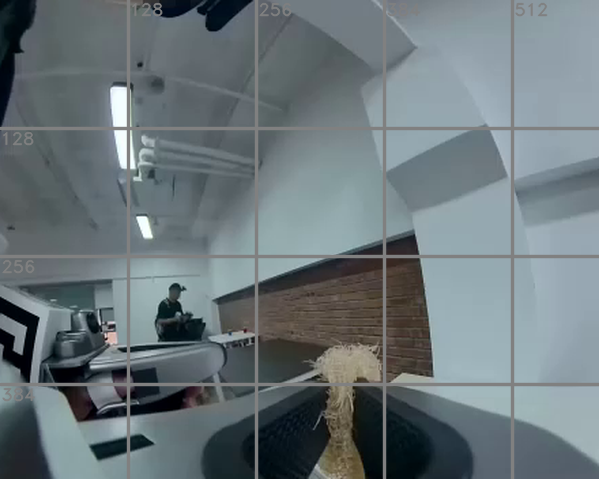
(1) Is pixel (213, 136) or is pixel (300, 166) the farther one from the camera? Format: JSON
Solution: {"estimate": "pixel (213, 136)"}
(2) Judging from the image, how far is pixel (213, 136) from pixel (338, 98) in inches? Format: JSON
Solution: {"estimate_in": 67.7}
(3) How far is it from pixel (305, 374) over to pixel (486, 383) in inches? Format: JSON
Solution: {"estimate_in": 35.4}
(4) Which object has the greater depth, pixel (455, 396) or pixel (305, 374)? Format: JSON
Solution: {"estimate": "pixel (305, 374)"}
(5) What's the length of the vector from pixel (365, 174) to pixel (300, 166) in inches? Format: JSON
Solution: {"estimate_in": 27.9}
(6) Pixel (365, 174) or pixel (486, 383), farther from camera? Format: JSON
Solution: {"estimate": "pixel (365, 174)"}
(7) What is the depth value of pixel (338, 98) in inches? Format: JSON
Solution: {"estimate_in": 52.8}
